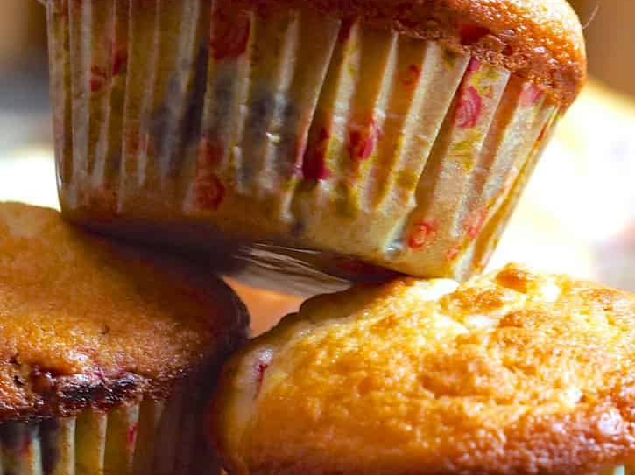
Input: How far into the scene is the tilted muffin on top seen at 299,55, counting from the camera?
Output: Roughly 33.1 cm.
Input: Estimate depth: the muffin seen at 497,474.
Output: Roughly 31.2 cm.
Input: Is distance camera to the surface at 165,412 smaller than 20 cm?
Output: No.
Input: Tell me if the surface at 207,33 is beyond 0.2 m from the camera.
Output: Yes.
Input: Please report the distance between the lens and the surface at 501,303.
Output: Roughly 33.8 cm.
